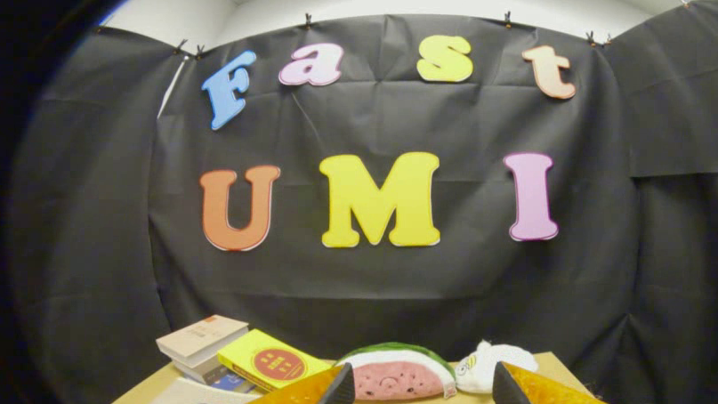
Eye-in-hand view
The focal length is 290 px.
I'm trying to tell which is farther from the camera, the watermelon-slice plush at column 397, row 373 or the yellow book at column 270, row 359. the yellow book
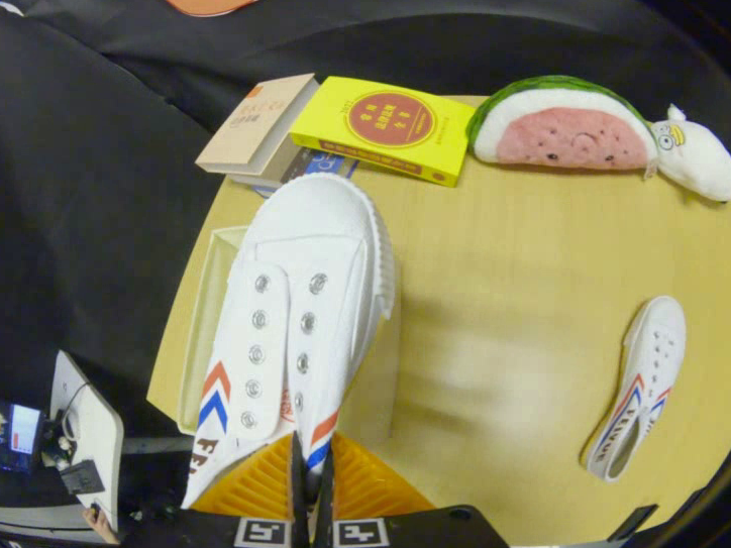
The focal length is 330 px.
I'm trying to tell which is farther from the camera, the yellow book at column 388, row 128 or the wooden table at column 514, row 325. the yellow book
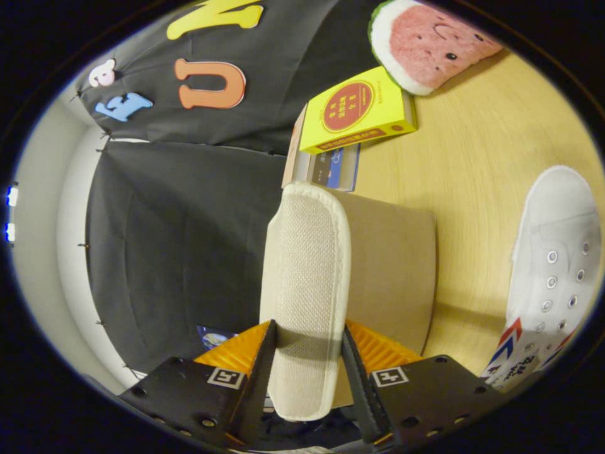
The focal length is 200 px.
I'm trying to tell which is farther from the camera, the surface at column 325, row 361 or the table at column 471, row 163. the table at column 471, row 163
